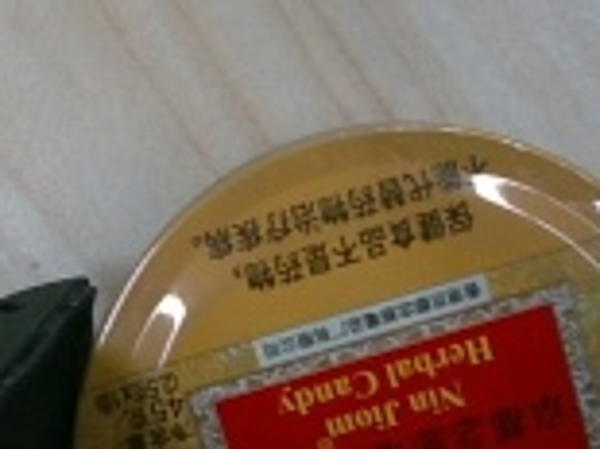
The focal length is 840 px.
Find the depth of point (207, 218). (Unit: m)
approx. 0.075 metres
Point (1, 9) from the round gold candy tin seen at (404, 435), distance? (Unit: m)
approx. 0.073 metres
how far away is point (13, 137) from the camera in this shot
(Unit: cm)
approx. 10.8 centimetres
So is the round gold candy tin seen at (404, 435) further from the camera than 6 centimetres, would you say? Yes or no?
yes
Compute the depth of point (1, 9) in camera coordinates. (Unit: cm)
approx. 10.8 centimetres
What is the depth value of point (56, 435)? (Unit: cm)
approx. 7.8 centimetres
